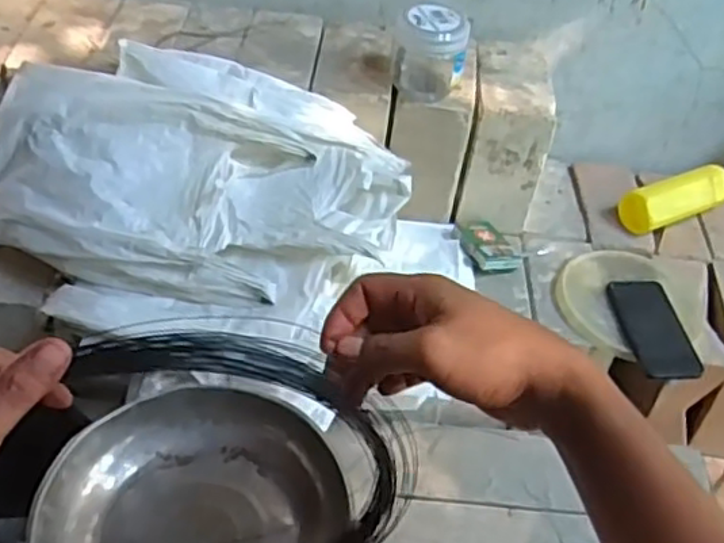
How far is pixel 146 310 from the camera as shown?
911 mm

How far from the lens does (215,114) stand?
930 mm

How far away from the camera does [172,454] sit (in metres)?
0.702

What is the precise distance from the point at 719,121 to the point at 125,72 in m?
0.925

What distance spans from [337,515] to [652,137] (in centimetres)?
91.8

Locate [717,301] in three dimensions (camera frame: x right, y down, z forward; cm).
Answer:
(49.5, 4.1, 109.2)

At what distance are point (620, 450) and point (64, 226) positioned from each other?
72.2 centimetres

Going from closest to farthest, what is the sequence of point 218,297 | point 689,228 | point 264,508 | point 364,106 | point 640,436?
1. point 640,436
2. point 264,508
3. point 218,297
4. point 364,106
5. point 689,228

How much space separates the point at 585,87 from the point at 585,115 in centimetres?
5.0

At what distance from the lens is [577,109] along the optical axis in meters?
1.268

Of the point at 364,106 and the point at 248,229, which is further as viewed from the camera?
the point at 364,106

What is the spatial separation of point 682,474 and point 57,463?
483 mm

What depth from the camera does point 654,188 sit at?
3.773 ft

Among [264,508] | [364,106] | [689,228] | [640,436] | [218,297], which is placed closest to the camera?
[640,436]

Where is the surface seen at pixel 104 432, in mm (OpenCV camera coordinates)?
(-215, 134, 664)

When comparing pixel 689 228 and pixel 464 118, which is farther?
pixel 689 228

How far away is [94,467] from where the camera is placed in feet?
2.138

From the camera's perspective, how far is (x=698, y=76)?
1.215 meters

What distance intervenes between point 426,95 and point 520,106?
128 millimetres

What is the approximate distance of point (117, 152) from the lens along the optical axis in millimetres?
933

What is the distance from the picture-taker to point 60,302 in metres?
0.933

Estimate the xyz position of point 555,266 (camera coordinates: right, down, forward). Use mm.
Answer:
(268, -8, 1091)

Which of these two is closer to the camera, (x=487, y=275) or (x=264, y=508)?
(x=264, y=508)
